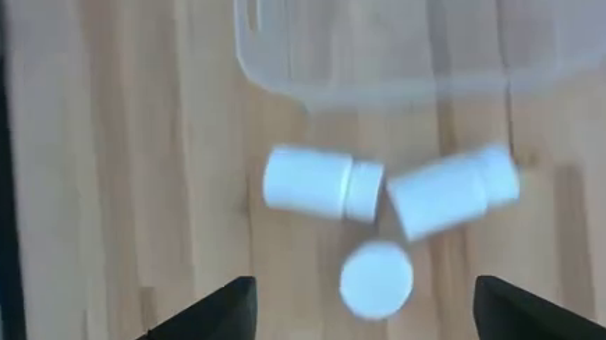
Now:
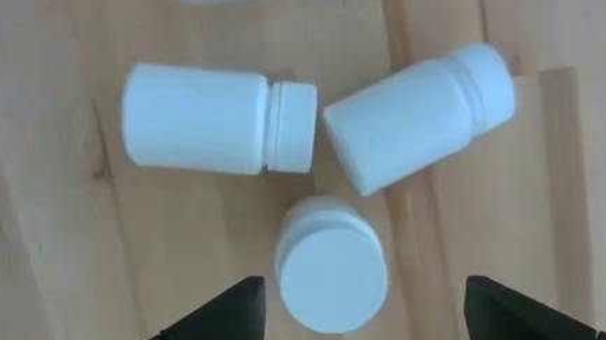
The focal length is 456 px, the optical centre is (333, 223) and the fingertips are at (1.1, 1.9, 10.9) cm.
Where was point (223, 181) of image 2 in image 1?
[319, 223]
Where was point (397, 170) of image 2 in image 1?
[431, 224]
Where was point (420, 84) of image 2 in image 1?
[451, 169]
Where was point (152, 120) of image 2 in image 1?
[281, 180]
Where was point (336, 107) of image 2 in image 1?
[395, 181]
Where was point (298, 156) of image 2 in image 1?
[366, 210]
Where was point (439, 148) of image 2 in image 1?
[462, 212]
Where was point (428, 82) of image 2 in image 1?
[456, 169]
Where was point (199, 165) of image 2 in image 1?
[305, 210]
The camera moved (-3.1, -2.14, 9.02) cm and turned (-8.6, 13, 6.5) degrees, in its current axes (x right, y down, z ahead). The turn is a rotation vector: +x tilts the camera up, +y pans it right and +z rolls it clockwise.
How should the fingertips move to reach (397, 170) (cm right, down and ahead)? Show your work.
In image 1: (431, 224)
Lens distortion: small
Without the rotation = (431, 224) rotated by (8.6, -13, -6.5) degrees = (322, 150)
Parallax in x = 322 - 397 = -75 px
Pixels from centre = 322 - 333 = -11 px
Depth = (focal length * move right - pixels from centre * move ahead) / parallax = (456 * (-3.1) - (-11) * 9.02) / (-75) = (-1413.6 - (-99.22)) / (-75) = -1314.38 / (-75) = 17.5 cm
Right of the camera = (x - centre x) * depth / focal length = (397 - 333) * 17.5 / 456 = 2.5 cm
Down from the camera = (y - centre y) * depth / focal length = (170 - 223) * 17.5 / 456 = -2.0 cm
From the fingertips = (right, down, depth) - fingertips = (2.5, -2.0, 17.5) - (1.1, 1.9, 10.9) = (1.4, -3.9, 6.6) cm
Would the fingertips close on that exact spot? no
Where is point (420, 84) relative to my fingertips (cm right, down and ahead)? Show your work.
In image 1: (451, 169)
Lens distortion: small
Without the rotation = (451, 169) rotated by (8.6, -13, -6.5) degrees = (336, 93)
Parallax in x = 336 - 420 = -84 px
Pixels from centre = 336 - 333 = 3 px
Depth = (focal length * move right - pixels from centre * move ahead) / parallax = (456 * (-3.1) - 3 * 9.02) / (-84) = (-1413.6 - 27.06) / (-84) = -1440.66 / (-84) = 17.2 cm
Right of the camera = (x - centre x) * depth / focal length = (420 - 333) * 17.2 / 456 = 3.3 cm
Down from the camera = (y - centre y) * depth / focal length = (84 - 223) * 17.2 / 456 = -5.2 cm
From the fingertips = (right, down, depth) - fingertips = (3.3, -5.2, 17.2) - (1.1, 1.9, 10.9) = (2.2, -7.1, 6.3) cm
Would the fingertips close on that exact spot? no
